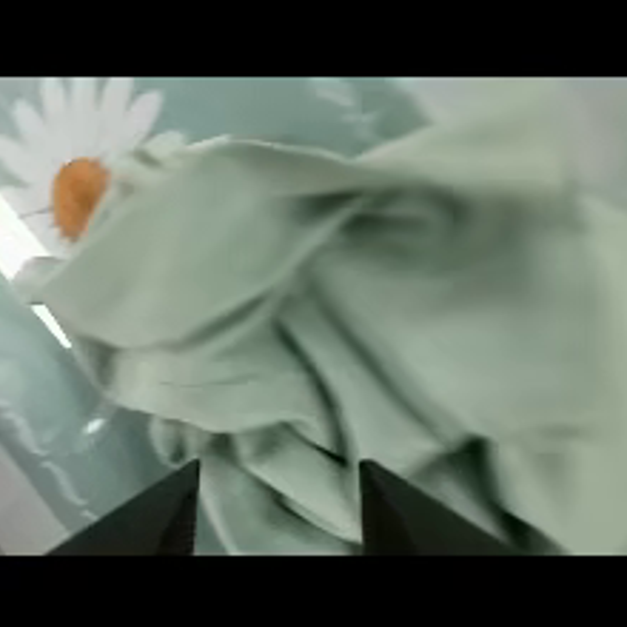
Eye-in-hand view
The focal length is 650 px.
real distance the spot at (243, 389) to the spot at (374, 121) = 12.3 centimeters
the spot at (24, 152) depth from viewpoint = 32.5 centimeters
the spot at (374, 121) depth = 26.3 centimeters
line length the spot at (24, 152) to the spot at (565, 477) = 29.0 centimeters
